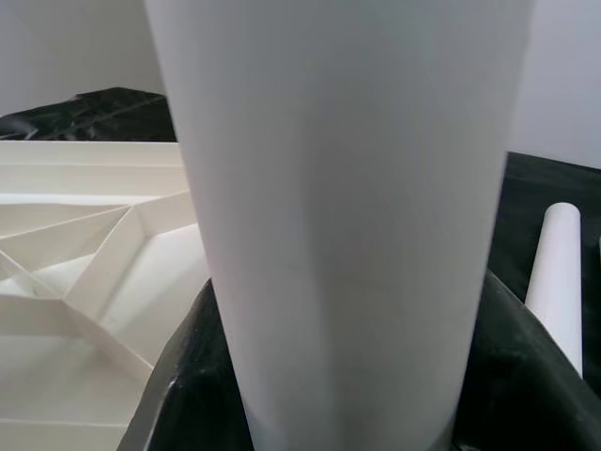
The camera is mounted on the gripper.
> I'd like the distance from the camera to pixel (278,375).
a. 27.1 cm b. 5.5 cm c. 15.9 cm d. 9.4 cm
b
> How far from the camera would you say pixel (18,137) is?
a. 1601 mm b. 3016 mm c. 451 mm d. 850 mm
c
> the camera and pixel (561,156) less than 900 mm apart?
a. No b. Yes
b
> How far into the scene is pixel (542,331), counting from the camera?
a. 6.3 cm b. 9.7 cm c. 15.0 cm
a
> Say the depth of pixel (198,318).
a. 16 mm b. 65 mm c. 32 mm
b
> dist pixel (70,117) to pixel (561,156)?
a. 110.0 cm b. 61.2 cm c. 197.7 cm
b
